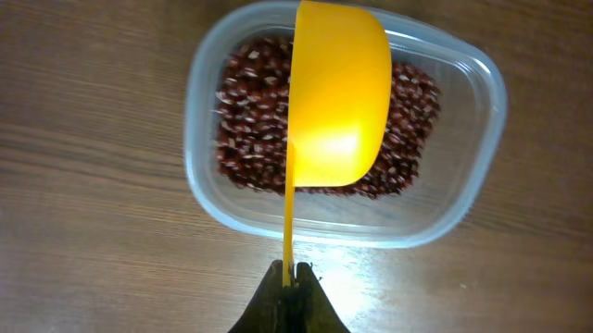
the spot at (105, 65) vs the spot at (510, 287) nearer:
The spot at (105, 65).
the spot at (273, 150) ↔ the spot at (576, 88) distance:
25.2 cm.
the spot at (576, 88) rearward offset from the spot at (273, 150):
6.6 cm.
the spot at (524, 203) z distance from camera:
27.1 cm.
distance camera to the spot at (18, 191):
21.7 cm.
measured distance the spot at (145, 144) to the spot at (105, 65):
5.8 cm.
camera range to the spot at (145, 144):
21.7 cm.
